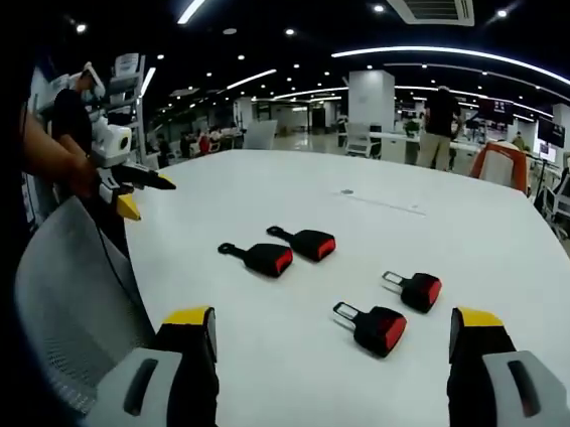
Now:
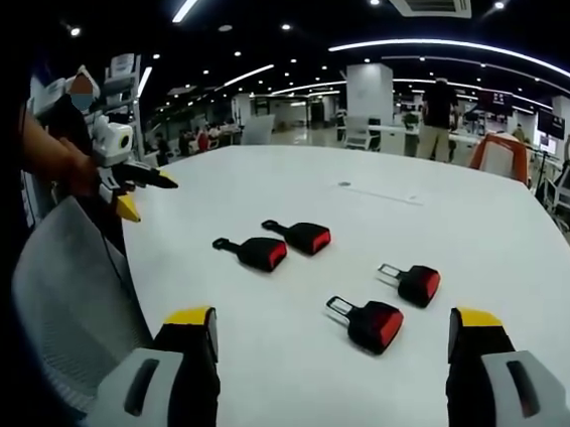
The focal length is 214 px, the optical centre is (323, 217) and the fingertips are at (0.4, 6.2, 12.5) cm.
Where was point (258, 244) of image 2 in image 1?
[264, 250]
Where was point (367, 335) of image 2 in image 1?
[373, 339]
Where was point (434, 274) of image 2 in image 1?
[436, 281]
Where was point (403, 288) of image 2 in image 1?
[406, 295]
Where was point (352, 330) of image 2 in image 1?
[358, 334]
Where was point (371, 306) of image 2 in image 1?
[375, 311]
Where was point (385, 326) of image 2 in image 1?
[389, 331]
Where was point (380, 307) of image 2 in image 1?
[384, 312]
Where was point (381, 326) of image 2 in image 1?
[385, 331]
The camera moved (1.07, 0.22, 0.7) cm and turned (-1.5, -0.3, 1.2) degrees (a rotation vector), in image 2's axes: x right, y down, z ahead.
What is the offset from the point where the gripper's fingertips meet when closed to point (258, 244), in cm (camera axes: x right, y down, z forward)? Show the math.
In image 1: (264, 250)
Lens distortion: small
Without the rotation = (264, 250) rotated by (1.5, 0.3, -1.2) degrees = (266, 245)
Shift in x = 266 − 258 = 8 px, too small to triangulate
Estimated depth ≈ 32.8 cm
Right of the camera ≈ -10.5 cm
Down from the camera ≈ 4.2 cm
Offset = (right, down, depth) − fingertips = (-10.5, 4.2, 32.8) − (0.4, 6.2, 12.5) = (-10.9, -2.0, 20.3) cm
Between the fingers? no
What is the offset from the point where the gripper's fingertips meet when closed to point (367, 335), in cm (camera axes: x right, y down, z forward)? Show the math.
In image 1: (373, 339)
Lens distortion: too large to triangulate
Estimated depth ≈ 18.7 cm
Right of the camera ≈ 4.4 cm
Down from the camera ≈ 11.8 cm
Offset = (right, down, depth) − fingertips = (4.4, 11.8, 18.7) − (0.4, 6.2, 12.5) = (4.0, 5.6, 6.2) cm
Between the fingers? no
